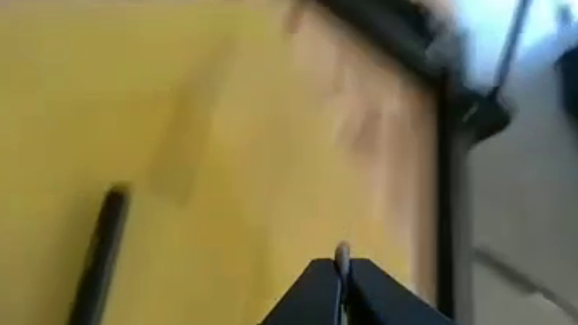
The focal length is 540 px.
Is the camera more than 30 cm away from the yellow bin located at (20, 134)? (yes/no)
no
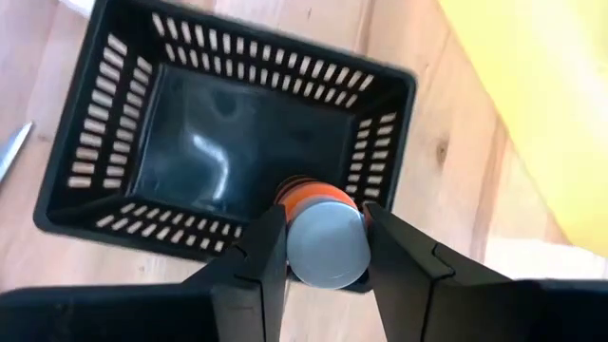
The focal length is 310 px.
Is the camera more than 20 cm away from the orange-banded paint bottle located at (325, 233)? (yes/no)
no
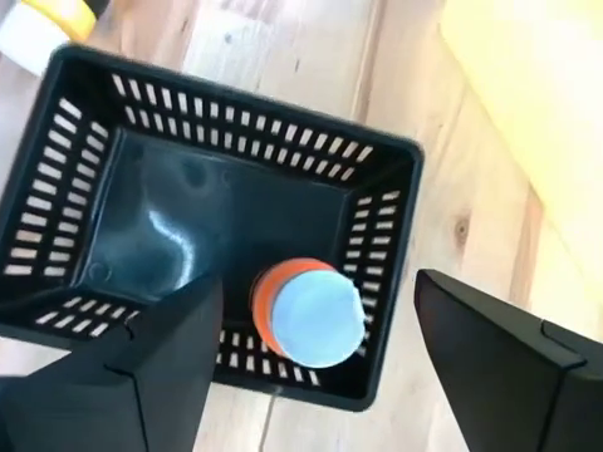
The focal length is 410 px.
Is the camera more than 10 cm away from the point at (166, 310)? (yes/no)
no
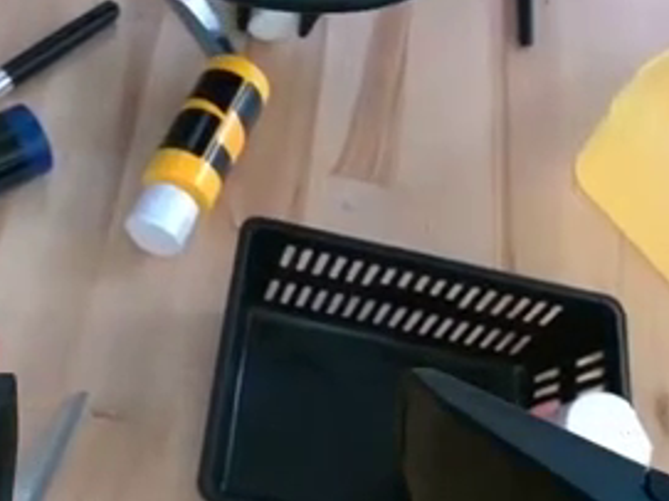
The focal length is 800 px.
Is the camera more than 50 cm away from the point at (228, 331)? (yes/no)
no
